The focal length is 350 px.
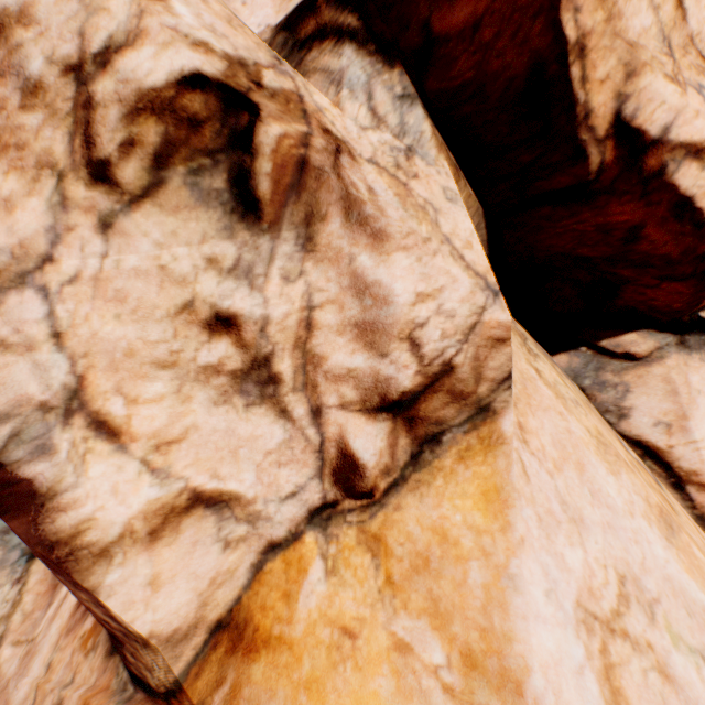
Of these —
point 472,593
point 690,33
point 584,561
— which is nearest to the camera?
point 472,593

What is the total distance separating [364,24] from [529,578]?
7.25 meters

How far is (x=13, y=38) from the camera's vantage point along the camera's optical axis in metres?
3.65

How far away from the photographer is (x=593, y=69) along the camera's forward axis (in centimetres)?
488

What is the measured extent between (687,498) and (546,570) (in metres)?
5.48

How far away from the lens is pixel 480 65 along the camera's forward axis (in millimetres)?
4938

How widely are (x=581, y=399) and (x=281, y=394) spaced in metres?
5.80

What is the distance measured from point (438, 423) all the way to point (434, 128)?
438 cm

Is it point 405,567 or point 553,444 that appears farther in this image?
point 553,444

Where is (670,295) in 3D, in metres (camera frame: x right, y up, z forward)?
(5.96, 1.06, 6.61)

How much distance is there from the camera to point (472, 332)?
4.71 metres

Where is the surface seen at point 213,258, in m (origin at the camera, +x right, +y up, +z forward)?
(-1.66, 1.12, 4.20)

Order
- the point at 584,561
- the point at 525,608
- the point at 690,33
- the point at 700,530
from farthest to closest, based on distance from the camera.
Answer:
the point at 700,530 → the point at 690,33 → the point at 584,561 → the point at 525,608

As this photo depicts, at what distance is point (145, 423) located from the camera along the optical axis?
407cm

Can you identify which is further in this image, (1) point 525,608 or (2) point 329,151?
(2) point 329,151

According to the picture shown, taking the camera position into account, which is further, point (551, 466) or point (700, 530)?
point (700, 530)

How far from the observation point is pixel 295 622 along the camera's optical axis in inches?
169

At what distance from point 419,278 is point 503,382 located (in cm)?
181

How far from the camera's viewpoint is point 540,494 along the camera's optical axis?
4.66m

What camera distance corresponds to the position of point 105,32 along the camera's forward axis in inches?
139

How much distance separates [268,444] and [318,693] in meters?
2.70

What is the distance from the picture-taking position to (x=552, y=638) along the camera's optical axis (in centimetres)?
356

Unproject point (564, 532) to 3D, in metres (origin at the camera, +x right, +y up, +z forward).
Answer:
(2.65, -2.25, 4.41)
